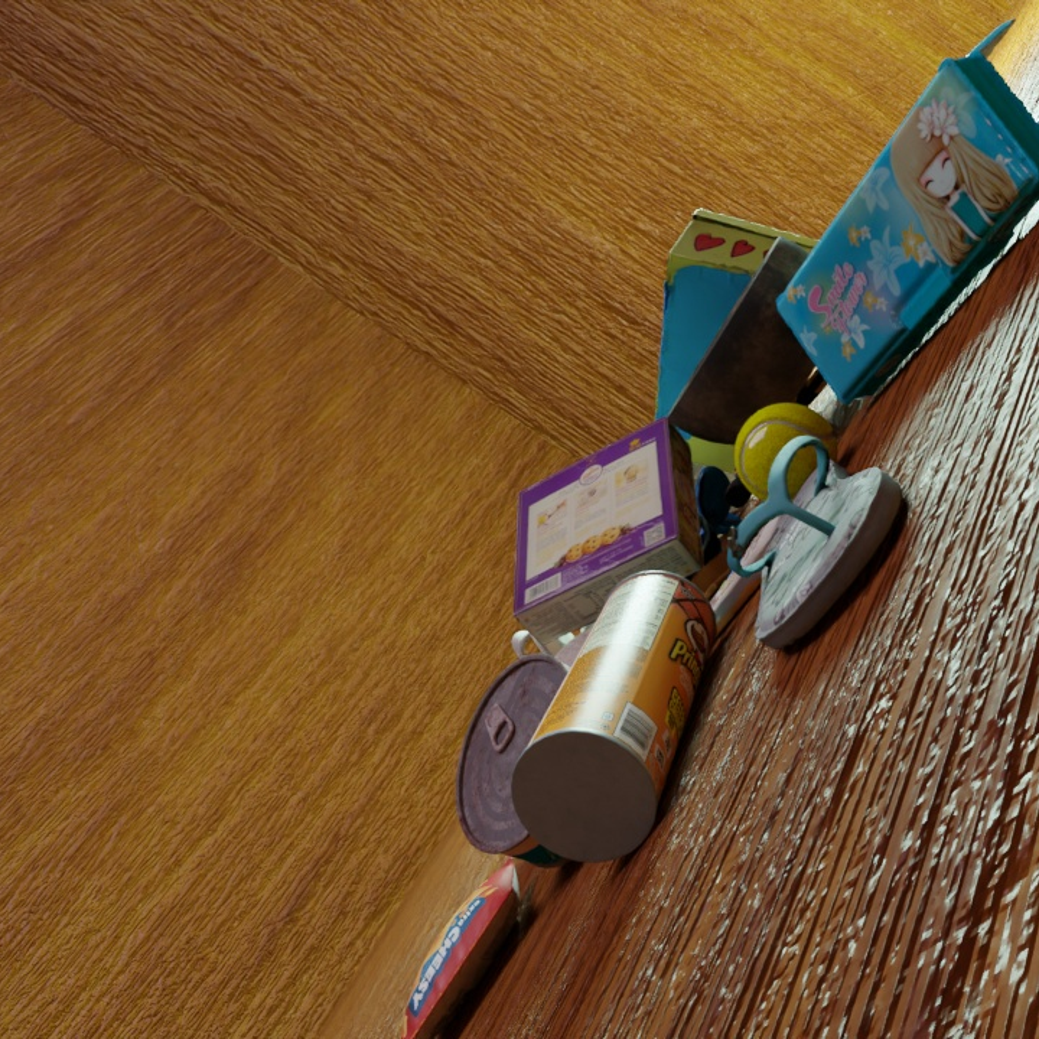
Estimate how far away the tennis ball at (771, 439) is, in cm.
83.9
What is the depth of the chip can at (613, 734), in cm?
75.3
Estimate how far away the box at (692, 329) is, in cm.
116.7
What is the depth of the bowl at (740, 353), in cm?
99.6
